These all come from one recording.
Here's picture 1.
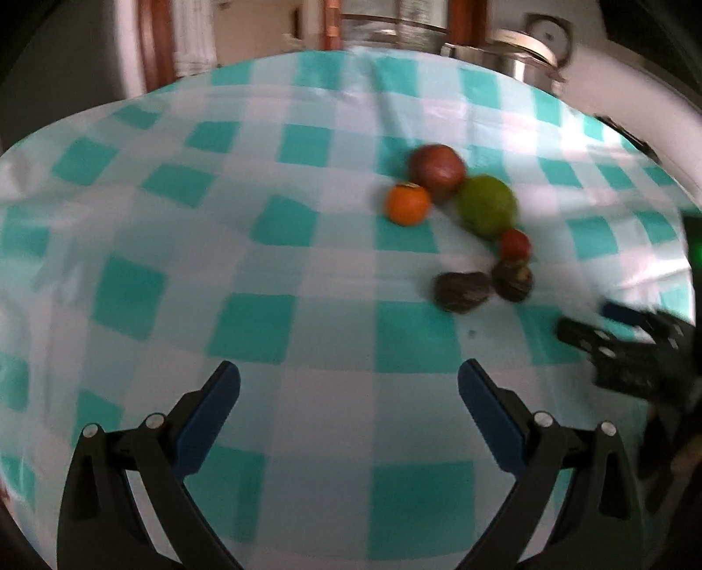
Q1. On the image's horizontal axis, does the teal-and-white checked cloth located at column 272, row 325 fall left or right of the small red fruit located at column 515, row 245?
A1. Left.

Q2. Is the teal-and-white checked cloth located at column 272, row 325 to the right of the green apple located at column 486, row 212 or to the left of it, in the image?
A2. Left.

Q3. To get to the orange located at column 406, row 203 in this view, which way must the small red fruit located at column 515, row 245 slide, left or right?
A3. Left.

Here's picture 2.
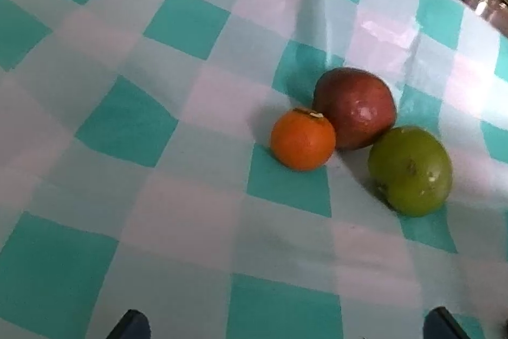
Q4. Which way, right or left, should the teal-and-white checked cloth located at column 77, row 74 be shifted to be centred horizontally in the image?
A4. Right.

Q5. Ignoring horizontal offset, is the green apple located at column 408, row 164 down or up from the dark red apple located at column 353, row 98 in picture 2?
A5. Down.

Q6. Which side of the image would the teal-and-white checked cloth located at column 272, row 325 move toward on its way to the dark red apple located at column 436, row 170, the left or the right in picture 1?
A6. Right.

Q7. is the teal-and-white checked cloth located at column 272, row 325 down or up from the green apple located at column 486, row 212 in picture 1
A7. Down.

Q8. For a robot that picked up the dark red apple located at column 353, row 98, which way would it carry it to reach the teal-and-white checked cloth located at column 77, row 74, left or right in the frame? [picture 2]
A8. Left.

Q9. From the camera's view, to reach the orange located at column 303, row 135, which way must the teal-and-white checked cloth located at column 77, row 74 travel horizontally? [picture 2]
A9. Right.

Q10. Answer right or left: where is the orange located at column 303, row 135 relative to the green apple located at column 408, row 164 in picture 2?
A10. Left.

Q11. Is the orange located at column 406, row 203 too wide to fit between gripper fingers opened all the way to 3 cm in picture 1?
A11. Yep.

